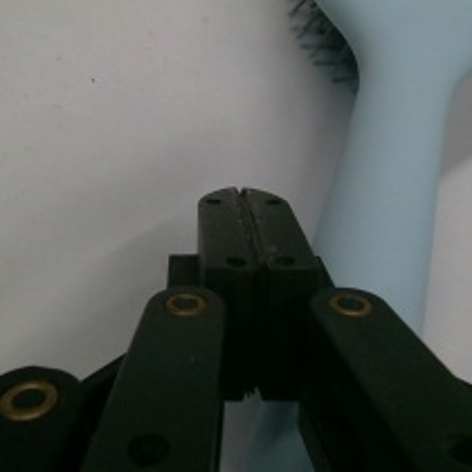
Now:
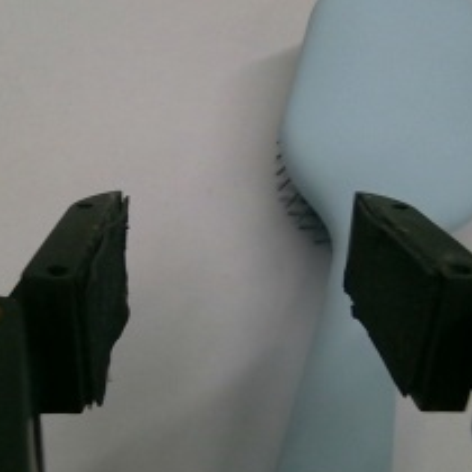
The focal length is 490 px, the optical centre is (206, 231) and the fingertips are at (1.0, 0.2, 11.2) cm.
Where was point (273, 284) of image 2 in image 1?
[282, 128]
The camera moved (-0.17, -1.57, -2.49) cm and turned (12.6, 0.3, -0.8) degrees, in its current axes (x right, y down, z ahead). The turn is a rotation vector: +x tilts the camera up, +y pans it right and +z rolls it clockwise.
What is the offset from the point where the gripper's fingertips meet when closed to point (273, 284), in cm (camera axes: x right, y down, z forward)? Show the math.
In image 1: (282, 128)
Lens distortion: small
With the camera's turn undone = (282, 128) rotated by (-12.6, -0.3, 0.8) degrees = (278, 238)
Shift in y = 238 − 284 = -46 px
Pixels from centre = 238 − 231 = 7 px
Depth = (focal length × move down − pixels from centre × move ahead) / shift = (490 × (-1.57) − 7 × (-2.49)) / (-46) = (-769.3 − (-17.43)) / (-46) = -751.87 / (-46) = 16.3 cm
Right of the camera = (x − centre x) × depth / focal length = (273 − 206) × 16.3 / 490 = 2.2 cm
Down from the camera = (y − centre y) × depth / focal length = (284 − 231) × 16.3 / 490 = 1.8 cm
Offset = (right, down, depth) − fingertips = (2.2, 1.8, 16.3) − (1.0, 0.2, 11.2) = (1.2, 1.6, 5.1) cm
Between the fingers? no
